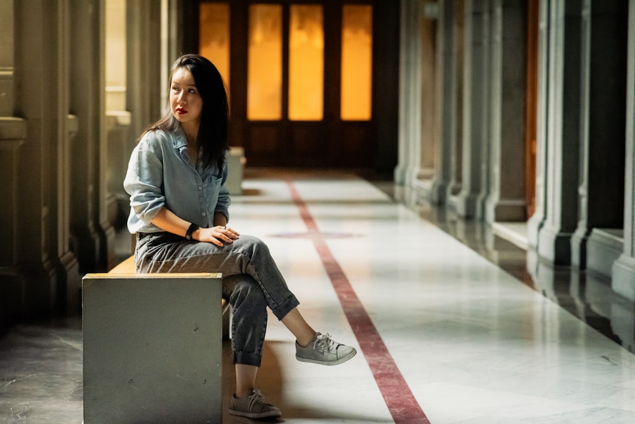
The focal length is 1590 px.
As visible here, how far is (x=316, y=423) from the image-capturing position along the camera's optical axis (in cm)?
652

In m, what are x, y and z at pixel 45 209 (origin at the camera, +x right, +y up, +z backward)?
(-1.89, 0.02, -11.00)

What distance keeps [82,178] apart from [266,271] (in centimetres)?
737

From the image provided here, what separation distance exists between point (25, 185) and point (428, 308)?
9.31 feet

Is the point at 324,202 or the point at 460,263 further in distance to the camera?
the point at 324,202

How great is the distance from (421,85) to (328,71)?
11.4 m

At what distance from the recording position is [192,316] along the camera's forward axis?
5.99 m

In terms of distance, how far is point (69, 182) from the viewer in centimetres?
1273

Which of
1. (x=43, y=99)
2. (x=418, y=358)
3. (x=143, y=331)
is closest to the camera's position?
(x=143, y=331)

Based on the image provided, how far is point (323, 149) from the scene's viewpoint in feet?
134

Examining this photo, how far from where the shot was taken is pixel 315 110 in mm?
40658

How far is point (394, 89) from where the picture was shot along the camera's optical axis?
128 feet

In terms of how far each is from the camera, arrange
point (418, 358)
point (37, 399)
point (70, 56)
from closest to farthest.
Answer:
point (37, 399), point (418, 358), point (70, 56)

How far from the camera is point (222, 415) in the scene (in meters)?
6.51

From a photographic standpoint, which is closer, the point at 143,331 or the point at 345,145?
the point at 143,331

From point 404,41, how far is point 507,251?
16365mm

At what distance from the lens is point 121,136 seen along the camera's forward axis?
1840 centimetres

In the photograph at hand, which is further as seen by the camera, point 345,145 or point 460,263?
point 345,145

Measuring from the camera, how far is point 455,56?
924 inches

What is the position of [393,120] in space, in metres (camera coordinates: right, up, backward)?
(1.87, 2.25, -39.05)

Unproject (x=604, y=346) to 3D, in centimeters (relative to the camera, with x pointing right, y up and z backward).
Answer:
(162, -76, -893)

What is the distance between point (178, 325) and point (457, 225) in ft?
44.4

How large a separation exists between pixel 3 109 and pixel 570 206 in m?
6.01
